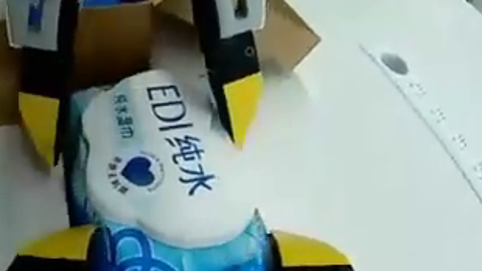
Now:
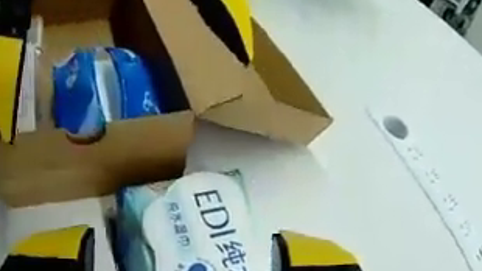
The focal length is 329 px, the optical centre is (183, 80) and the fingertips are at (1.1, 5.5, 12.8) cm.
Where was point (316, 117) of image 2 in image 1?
[300, 31]
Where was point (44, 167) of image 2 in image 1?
out of view
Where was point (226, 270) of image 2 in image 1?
[175, 166]
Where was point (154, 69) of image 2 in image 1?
out of view
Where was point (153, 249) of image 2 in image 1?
[88, 143]
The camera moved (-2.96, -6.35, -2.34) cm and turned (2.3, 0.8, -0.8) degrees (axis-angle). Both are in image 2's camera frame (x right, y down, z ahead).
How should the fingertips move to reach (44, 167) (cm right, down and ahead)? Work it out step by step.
In image 1: out of view, so can't triangulate
Depth ~ 21.4 cm
Right of the camera ~ -9.9 cm
Down from the camera ~ 6.2 cm
From the fingertips = (right, down, depth) - fingertips = (-9.9, 6.2, 21.4) - (1.1, 5.5, 12.8) = (-11.0, 0.7, 8.6) cm
Between the fingers? no
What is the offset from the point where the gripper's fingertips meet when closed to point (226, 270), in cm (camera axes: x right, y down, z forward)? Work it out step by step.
In image 1: (175, 166)
Lens distortion: too large to triangulate
Depth ~ 16.3 cm
Right of the camera ~ 2.4 cm
Down from the camera ~ 10.7 cm
From the fingertips = (right, down, depth) - fingertips = (2.4, 10.7, 16.3) - (1.1, 5.5, 12.8) = (1.3, 5.2, 3.5) cm
Between the fingers? no
